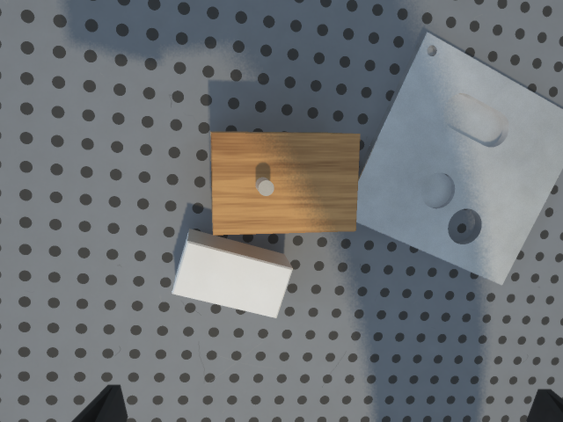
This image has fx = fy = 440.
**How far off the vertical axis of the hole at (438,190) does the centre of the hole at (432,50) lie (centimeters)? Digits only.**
9.8

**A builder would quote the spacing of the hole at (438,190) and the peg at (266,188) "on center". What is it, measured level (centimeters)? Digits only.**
13.6

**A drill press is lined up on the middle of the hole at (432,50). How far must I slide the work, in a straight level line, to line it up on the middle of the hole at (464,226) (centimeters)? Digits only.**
13.0

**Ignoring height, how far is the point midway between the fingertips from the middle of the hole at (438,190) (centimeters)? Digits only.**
14.0

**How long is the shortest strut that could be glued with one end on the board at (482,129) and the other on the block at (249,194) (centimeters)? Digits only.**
0.6

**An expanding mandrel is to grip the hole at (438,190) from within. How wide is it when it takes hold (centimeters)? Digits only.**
2.7

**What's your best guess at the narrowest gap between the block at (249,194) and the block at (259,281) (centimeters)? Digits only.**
1.3

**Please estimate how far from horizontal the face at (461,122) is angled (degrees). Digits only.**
0

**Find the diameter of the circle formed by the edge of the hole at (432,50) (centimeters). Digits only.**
0.7

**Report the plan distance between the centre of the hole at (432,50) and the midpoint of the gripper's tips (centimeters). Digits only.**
17.5

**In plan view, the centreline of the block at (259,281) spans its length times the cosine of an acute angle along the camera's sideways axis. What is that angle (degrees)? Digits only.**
18

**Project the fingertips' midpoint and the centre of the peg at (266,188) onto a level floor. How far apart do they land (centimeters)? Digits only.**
3.6

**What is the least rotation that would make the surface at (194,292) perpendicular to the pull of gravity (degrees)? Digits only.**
0

